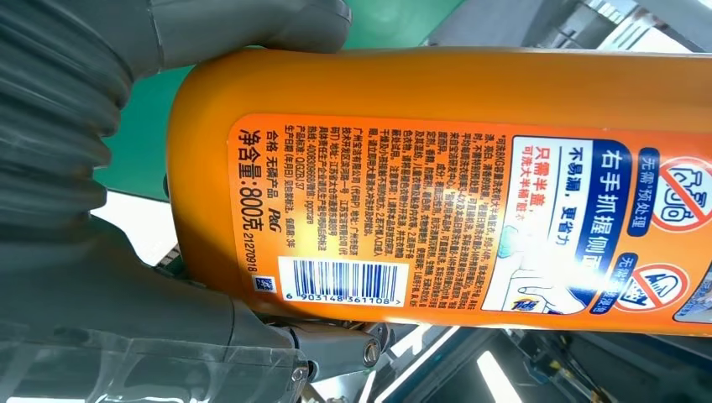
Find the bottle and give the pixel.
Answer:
[437, 193]

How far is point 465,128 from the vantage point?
81 millimetres

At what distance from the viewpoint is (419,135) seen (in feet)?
0.267
